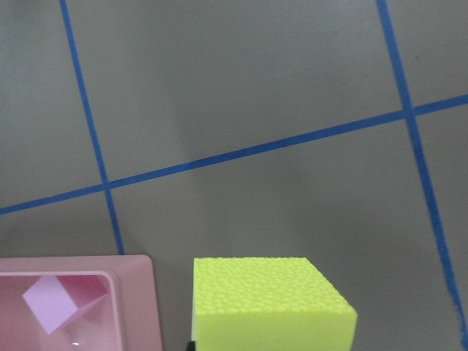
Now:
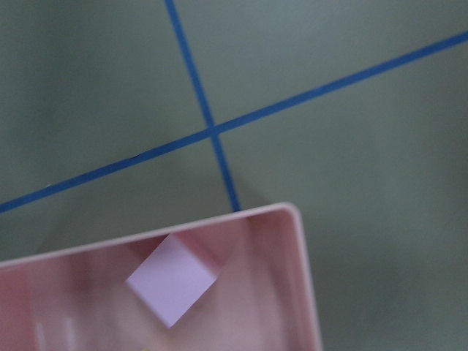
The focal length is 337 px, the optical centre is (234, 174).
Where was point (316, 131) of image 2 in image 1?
[185, 199]
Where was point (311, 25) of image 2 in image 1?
[190, 104]
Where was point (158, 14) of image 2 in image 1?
[74, 82]
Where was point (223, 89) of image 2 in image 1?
[116, 152]
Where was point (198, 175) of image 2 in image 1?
[92, 220]
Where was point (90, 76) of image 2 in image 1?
[24, 129]
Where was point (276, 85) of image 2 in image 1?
[157, 154]
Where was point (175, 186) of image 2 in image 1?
[75, 226]
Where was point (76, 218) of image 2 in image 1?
[8, 238]
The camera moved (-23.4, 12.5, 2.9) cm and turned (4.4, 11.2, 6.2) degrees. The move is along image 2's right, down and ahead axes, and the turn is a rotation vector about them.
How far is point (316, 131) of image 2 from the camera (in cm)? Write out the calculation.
Same point in image 1: (185, 199)
Lens distortion: small
Without the rotation = (185, 199) rotated by (-4.4, -11.2, -6.2) degrees = (119, 236)
Parallax in x = 119 - 316 = -197 px
Pixels from centre = 119 - 234 = -115 px
Depth = (focal length · move right - pixels from centre · move ahead) / parallax = (337 · (-23.4) - (-115) · 2.9) / (-197) = (-7885.8 - (-333.5)) / (-197) = -7552.3 / (-197) = 38.3 cm
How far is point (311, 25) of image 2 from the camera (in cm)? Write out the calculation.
Same point in image 1: (190, 104)
Lens distortion: small
Without the rotation = (190, 104) rotated by (-4.4, -11.2, -6.2) degrees = (115, 137)
Parallax in x = 115 - 311 = -196 px
Pixels from centre = 115 - 234 = -119 px
Depth = (focal length · move right - pixels from centre · move ahead) / parallax = (337 · (-23.4) - (-119) · 2.9) / (-196) = (-7885.8 - (-345.1)) / (-196) = -7540.7 / (-196) = 38.5 cm
